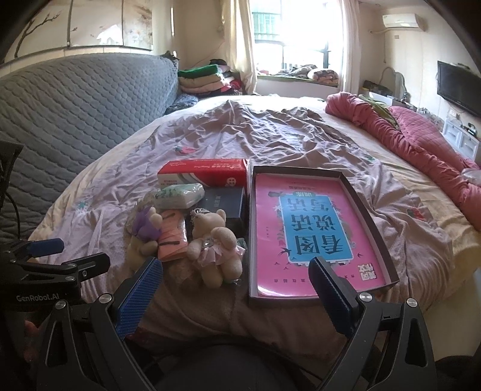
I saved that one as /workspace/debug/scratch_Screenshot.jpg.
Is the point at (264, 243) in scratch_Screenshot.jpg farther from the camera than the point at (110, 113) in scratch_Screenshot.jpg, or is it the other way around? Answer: point at (110, 113) in scratch_Screenshot.jpg
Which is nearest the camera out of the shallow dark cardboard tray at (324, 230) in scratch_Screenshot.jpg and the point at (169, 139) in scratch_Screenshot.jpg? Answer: shallow dark cardboard tray at (324, 230) in scratch_Screenshot.jpg
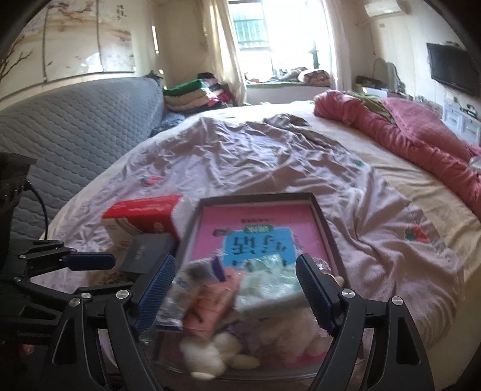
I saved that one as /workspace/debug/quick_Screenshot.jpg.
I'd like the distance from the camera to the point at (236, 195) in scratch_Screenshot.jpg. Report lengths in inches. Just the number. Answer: 11.9
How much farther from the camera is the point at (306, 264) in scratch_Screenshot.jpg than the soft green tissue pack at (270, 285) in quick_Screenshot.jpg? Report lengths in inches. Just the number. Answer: 3.7
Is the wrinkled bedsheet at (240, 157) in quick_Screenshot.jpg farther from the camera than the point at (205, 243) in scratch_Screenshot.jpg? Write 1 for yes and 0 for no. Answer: 1
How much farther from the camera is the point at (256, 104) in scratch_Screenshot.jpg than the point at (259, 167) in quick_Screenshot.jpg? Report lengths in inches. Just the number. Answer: 28.2
